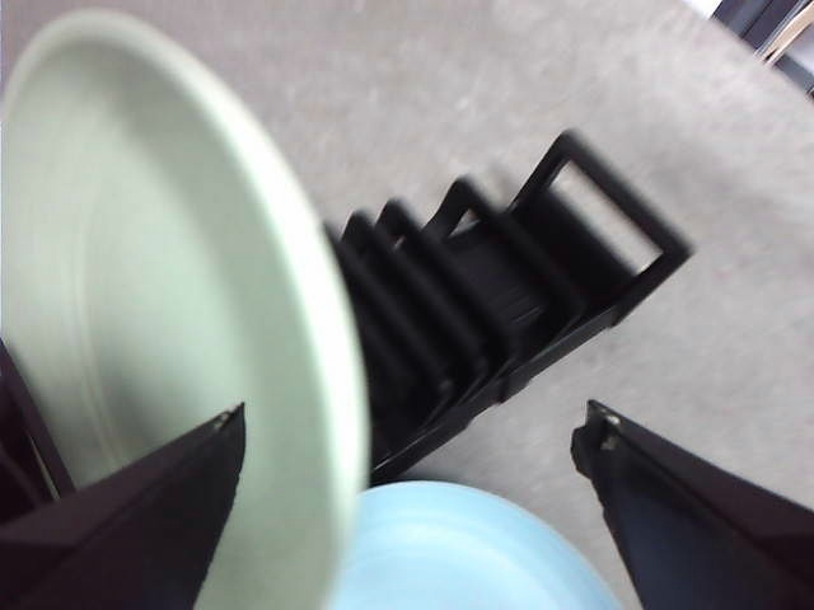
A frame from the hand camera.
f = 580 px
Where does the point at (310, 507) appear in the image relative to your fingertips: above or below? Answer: The point at (310, 507) appears below the fingertips in the image.
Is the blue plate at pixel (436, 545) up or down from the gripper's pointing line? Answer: Shift down.
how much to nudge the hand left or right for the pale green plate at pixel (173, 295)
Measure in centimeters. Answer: Approximately 8.5 cm to the left.
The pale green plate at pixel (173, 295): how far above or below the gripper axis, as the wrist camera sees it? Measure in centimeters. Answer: Just 0.4 cm up.
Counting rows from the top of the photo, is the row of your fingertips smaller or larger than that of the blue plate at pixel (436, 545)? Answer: The row number is smaller for the fingertips.
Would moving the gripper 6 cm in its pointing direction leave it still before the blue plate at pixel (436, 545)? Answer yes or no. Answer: Yes
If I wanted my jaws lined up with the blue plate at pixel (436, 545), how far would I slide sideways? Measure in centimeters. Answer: 0.9 cm to the right or so.
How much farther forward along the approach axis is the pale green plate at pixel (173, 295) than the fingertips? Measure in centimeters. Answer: 8.5 cm in the pointing direction.
